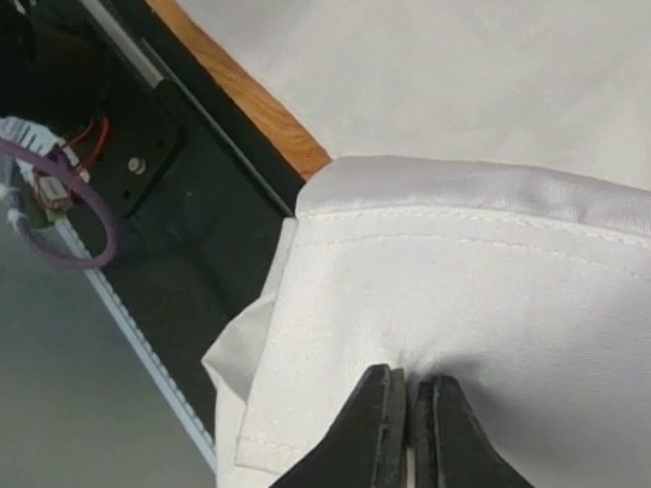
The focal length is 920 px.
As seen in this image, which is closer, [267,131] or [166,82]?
[267,131]

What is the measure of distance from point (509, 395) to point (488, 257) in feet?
0.074

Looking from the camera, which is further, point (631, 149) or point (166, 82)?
point (166, 82)

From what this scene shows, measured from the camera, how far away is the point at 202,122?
0.574 m

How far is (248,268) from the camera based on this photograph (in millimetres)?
526

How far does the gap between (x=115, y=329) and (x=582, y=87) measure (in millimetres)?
326

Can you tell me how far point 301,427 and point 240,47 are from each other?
43.4 cm

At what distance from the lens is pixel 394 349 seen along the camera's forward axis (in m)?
0.152

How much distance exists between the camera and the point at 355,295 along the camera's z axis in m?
0.156

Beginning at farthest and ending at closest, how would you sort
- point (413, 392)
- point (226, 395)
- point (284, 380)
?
point (226, 395) > point (284, 380) > point (413, 392)

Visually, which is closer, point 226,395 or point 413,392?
point 413,392

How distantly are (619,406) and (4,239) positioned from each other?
60.5cm

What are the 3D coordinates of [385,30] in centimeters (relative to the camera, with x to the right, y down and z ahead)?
(3.3, -11.4, 49.6)

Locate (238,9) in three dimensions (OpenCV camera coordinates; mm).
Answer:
(-50, -142, 570)

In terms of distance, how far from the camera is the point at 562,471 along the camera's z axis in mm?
143

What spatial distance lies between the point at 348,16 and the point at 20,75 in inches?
7.65

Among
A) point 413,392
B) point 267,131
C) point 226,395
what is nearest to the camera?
point 413,392

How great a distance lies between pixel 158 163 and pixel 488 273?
456 mm

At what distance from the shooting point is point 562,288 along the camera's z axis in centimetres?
14.2

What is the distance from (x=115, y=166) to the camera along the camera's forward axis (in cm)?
60.6

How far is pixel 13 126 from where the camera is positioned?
695mm

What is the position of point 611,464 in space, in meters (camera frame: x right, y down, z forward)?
(0.046, 0.035, 0.141)

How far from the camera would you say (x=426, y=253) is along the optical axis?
0.495 feet
